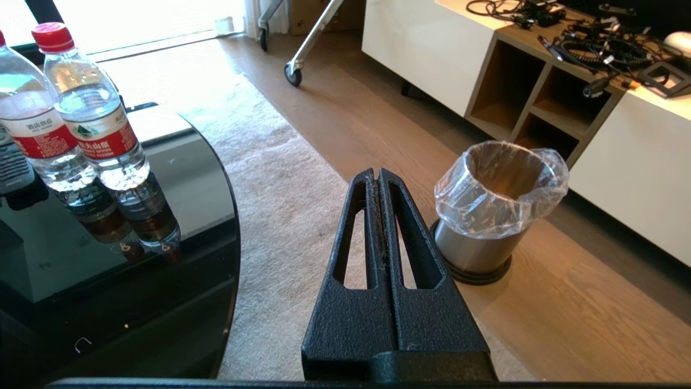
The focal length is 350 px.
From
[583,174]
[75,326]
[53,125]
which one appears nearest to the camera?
[75,326]

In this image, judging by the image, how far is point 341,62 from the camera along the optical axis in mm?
1742

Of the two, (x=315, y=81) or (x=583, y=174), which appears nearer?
(x=583, y=174)

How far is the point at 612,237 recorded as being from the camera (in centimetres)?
103.9

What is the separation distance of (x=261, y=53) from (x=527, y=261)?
4.960 ft

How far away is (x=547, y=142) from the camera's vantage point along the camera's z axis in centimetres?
110.7

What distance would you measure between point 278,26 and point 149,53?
0.680 meters

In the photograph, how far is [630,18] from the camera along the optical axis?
40.49 inches

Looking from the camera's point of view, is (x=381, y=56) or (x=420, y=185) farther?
(x=381, y=56)

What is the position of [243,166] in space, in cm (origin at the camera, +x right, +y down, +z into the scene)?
(-33.7, -11.7, 117.3)

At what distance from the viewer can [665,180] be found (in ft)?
2.664

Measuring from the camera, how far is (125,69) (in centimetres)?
157.7

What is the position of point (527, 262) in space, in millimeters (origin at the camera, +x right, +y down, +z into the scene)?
(504, 168, 972)

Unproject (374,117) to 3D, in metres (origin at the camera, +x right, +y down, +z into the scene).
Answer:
(0.117, -0.337, 1.422)

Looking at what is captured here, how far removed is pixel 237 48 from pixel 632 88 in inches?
64.33

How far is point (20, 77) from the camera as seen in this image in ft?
1.192

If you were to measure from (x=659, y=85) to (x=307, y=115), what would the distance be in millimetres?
1064

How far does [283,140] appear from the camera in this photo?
1.269 meters

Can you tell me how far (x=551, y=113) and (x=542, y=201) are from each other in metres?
0.427

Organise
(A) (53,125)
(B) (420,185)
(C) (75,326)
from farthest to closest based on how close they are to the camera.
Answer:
1. (B) (420,185)
2. (A) (53,125)
3. (C) (75,326)

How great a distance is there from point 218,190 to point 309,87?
1184 mm

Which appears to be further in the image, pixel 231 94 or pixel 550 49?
pixel 231 94

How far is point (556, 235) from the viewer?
1.038 m
